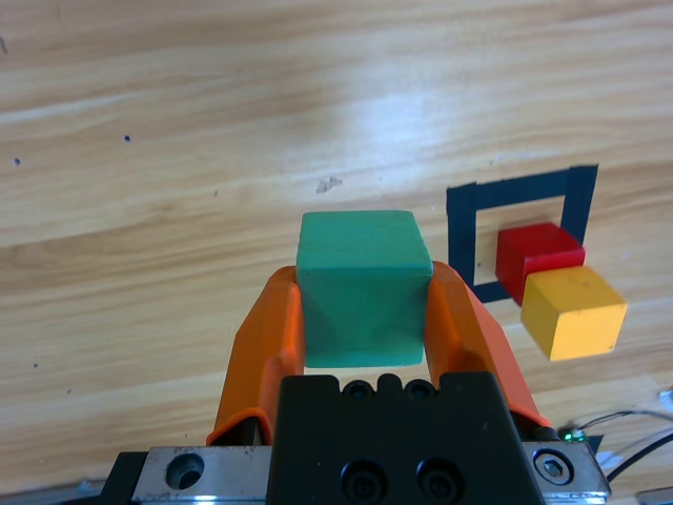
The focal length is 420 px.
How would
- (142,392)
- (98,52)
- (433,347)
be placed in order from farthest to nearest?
(142,392) > (98,52) > (433,347)

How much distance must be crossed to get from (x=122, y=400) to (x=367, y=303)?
0.310 meters

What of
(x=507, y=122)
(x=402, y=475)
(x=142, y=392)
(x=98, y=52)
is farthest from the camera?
(x=142, y=392)

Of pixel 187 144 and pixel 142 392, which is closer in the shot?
pixel 187 144

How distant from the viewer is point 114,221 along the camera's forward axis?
265mm

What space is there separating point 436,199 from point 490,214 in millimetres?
41

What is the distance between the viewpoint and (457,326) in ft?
0.334

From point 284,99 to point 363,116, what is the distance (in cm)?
4.7

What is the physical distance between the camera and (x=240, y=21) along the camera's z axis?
0.705ft

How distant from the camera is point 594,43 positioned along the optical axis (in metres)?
0.234

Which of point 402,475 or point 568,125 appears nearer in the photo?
point 402,475

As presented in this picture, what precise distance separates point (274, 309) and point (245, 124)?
0.540 feet

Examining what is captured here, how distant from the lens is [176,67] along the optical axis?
224 mm

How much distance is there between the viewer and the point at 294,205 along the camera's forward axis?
0.270m

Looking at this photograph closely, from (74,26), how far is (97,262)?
14.3 centimetres

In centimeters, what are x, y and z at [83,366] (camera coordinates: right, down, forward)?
(-19.9, 8.8, 32.4)

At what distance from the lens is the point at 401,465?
0.064 m

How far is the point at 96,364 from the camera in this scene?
0.324 m

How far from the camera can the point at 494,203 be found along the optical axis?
0.281 metres

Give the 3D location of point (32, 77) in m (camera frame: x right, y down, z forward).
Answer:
(-0.163, -0.096, 0.220)

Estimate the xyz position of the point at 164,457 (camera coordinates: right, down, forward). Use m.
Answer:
(-0.031, 0.037, 0.075)

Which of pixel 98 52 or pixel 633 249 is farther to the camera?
pixel 633 249

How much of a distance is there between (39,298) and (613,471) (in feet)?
1.932
